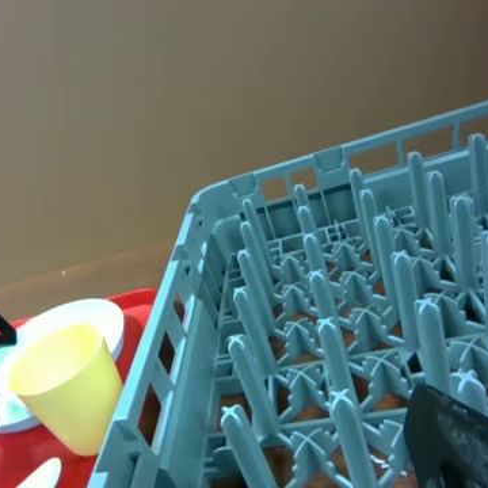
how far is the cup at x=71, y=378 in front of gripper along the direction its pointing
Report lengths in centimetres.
16.0
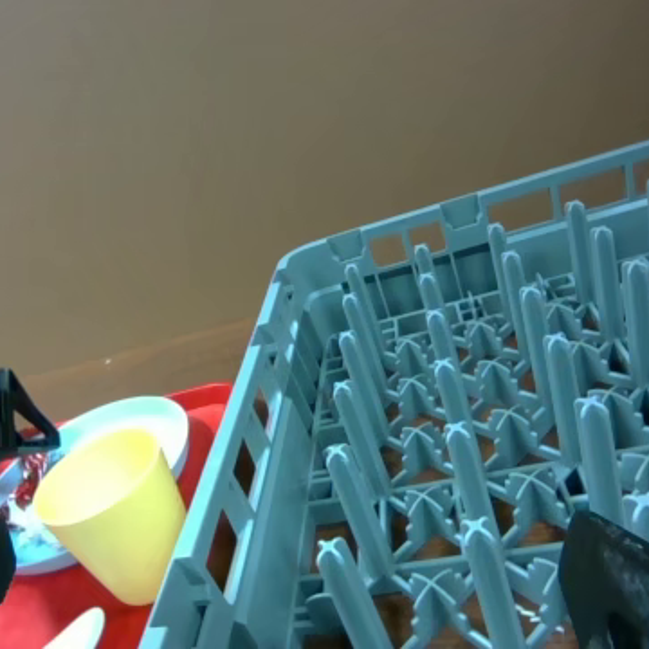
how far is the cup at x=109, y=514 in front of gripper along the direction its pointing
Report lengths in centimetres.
15.7
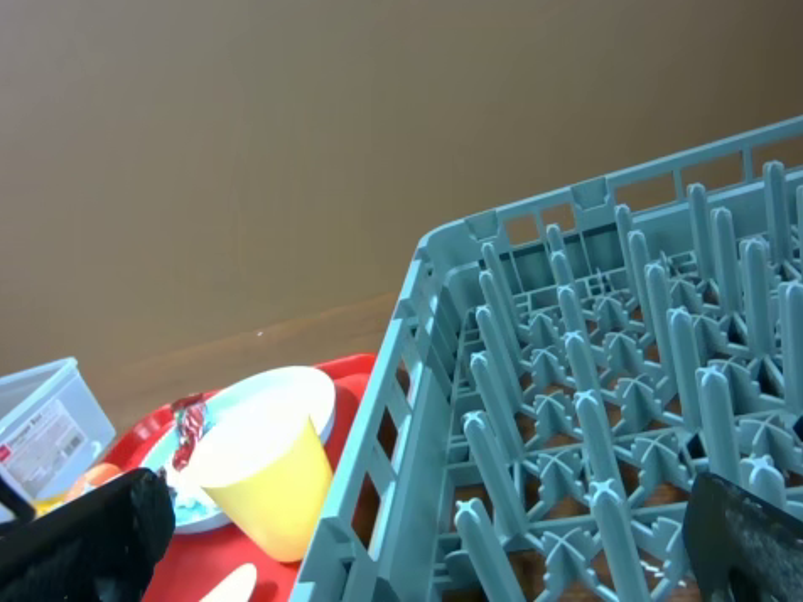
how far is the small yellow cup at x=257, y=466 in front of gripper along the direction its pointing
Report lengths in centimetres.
16.0
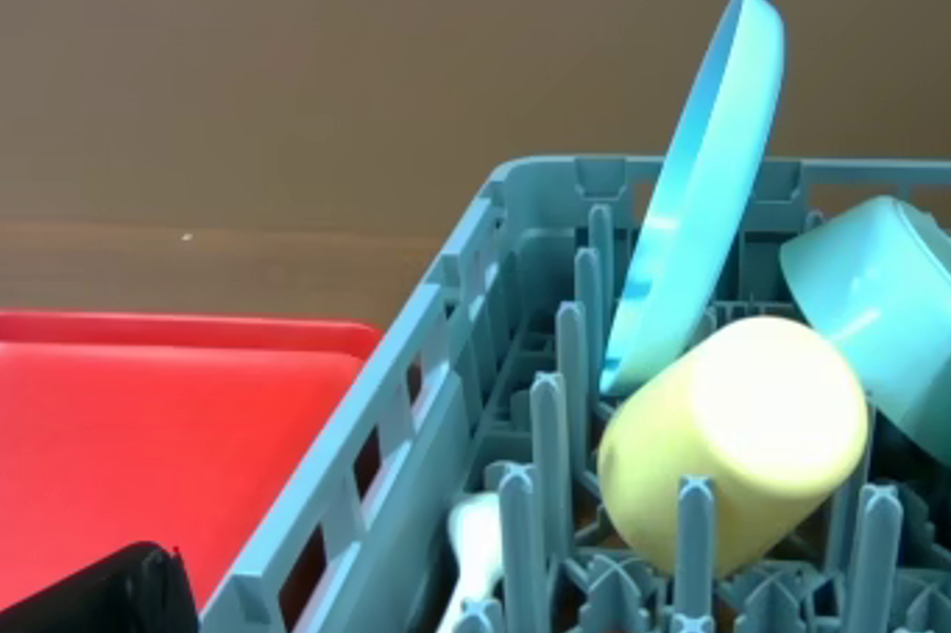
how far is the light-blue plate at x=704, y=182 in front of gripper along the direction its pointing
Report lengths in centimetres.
24.2
